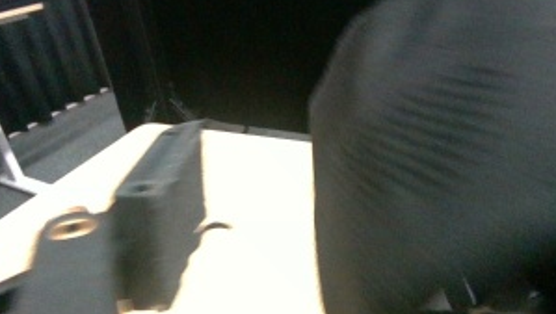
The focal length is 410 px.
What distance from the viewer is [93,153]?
193.1cm

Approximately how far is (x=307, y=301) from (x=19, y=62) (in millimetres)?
2237

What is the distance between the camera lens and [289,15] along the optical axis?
3.127 ft

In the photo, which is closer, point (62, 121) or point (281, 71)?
point (281, 71)

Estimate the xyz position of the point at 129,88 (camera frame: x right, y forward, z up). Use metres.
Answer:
(-0.552, 1.488, 0.257)

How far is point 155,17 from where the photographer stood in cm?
112.8

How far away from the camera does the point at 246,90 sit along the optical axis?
1128mm

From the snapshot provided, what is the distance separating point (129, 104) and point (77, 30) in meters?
1.084

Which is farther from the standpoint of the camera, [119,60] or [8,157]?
[8,157]

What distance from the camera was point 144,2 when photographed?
107.1cm

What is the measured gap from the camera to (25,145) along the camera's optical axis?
6.785ft

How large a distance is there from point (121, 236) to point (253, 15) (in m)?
0.987

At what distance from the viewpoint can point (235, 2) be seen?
39.29 inches

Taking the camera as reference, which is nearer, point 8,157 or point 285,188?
point 285,188

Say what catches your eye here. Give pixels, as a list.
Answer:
- fabric [495, 147]

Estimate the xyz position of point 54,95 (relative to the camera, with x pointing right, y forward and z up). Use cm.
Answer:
(-126.6, 226.5, 34.9)

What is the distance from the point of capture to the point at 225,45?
3.550ft

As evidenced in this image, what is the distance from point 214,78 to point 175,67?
0.452 ft
